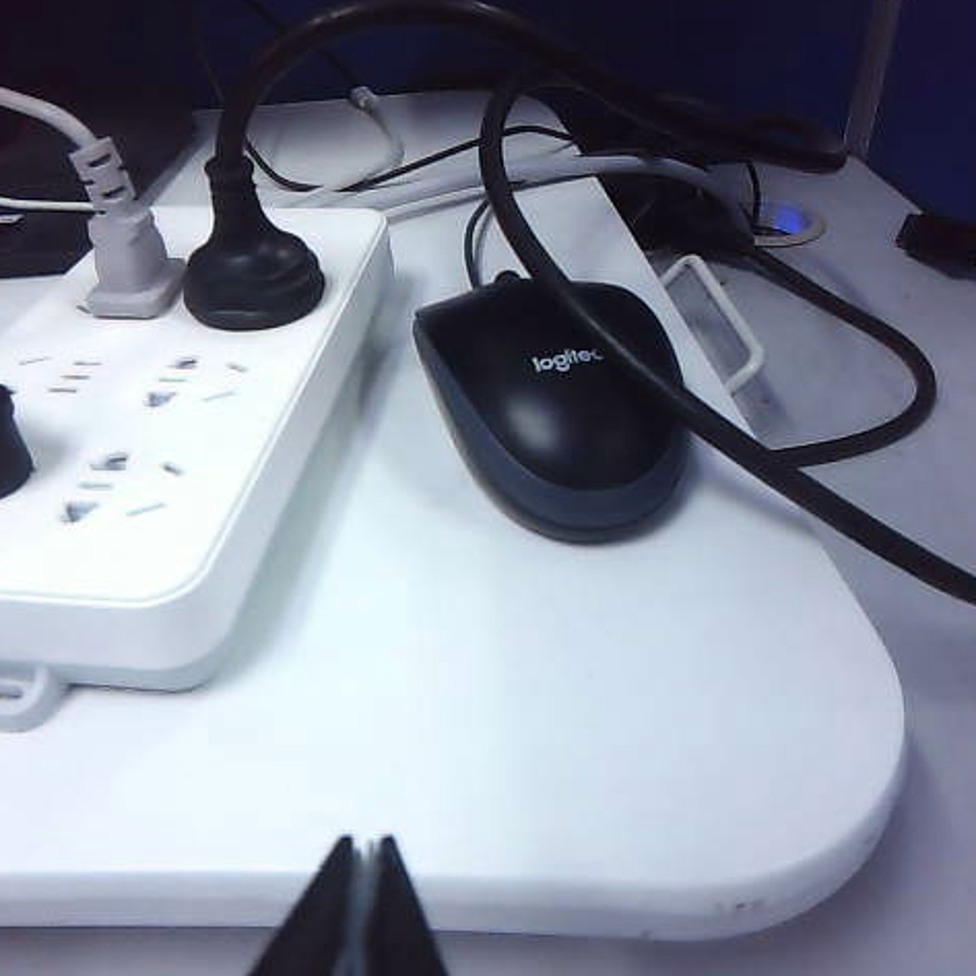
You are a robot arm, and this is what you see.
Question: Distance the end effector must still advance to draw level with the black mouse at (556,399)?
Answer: about 5 in

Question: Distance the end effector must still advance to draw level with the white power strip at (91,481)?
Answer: about 4 in

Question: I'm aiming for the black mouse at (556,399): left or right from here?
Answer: right

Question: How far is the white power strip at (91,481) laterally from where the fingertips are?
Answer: left: 3 in

